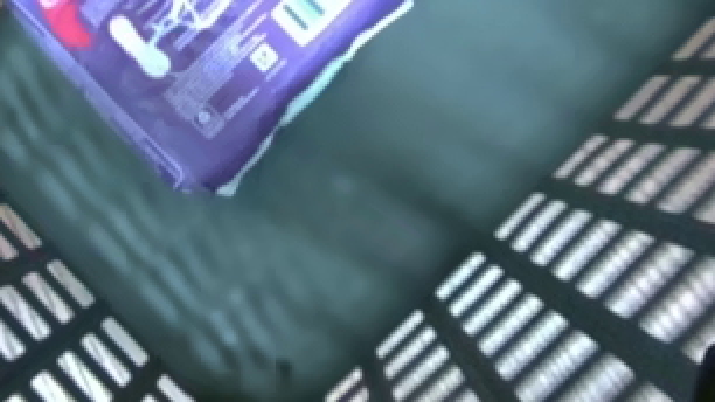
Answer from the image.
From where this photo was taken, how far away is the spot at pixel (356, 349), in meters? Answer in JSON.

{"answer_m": 0.360}

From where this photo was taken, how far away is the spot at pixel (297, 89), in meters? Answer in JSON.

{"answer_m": 0.316}

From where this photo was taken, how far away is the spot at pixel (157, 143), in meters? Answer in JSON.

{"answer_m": 0.308}

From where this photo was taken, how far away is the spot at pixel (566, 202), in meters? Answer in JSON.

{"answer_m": 0.316}

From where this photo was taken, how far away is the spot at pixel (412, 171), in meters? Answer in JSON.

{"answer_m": 0.362}

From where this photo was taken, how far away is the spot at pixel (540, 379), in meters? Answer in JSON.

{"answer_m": 0.223}

